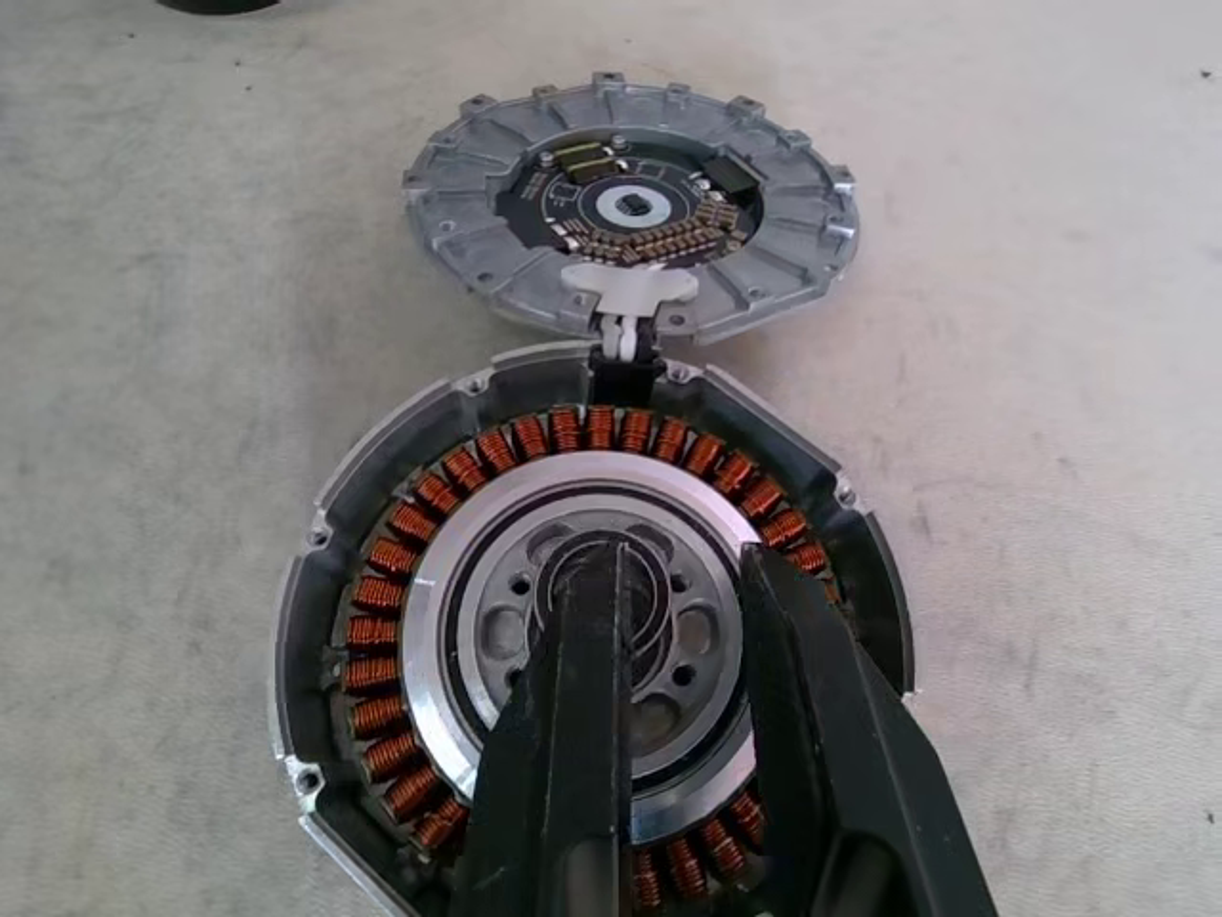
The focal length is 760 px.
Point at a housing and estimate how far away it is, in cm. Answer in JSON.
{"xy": [329, 574], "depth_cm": 11.4}
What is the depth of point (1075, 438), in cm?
15.8
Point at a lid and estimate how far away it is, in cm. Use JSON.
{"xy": [764, 237], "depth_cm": 14.7}
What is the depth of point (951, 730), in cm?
13.2
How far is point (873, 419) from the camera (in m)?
0.157
